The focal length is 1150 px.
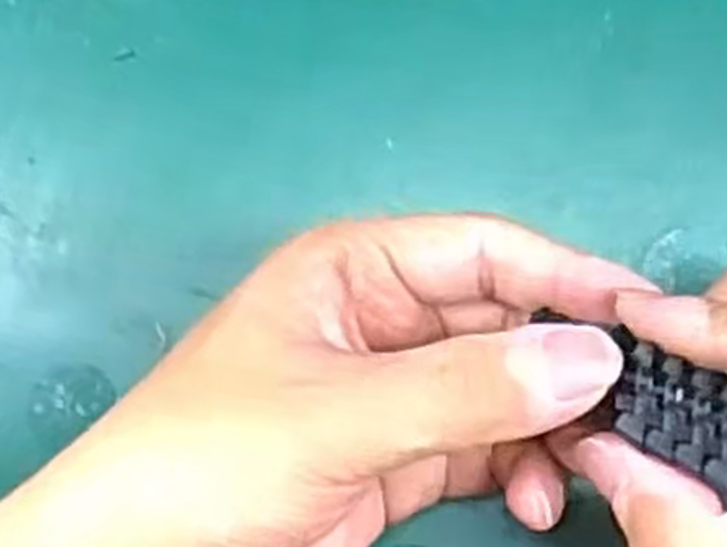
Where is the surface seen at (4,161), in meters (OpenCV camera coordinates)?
(-0.116, -0.036, 0.369)

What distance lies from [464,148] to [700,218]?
7.4 centimetres

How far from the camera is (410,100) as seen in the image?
0.360 m

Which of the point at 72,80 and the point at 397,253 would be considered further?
the point at 72,80

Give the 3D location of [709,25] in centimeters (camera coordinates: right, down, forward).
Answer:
(10.6, -7.6, 35.3)

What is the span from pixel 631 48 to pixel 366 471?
174mm

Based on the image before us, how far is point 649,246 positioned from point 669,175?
2.3 centimetres

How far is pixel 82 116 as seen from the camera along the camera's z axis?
36.7 centimetres

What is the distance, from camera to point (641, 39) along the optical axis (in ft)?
1.168

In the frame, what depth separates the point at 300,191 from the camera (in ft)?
1.185

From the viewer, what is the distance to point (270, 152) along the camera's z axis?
36.3cm

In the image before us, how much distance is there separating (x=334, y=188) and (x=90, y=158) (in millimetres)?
79

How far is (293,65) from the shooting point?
1.193 feet

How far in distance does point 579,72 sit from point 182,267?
0.453 ft

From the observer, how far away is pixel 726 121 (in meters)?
0.353

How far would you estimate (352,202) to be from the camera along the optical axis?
360mm

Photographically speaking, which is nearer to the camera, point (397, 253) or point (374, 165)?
point (397, 253)

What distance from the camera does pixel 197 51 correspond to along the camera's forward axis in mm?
367

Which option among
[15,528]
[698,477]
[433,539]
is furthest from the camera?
[433,539]

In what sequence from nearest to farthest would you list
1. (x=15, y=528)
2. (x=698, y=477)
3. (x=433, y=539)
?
(x=698, y=477), (x=15, y=528), (x=433, y=539)

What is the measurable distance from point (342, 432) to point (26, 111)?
17.9cm

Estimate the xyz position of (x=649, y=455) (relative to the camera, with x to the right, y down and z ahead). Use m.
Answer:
(0.061, 0.039, 0.250)
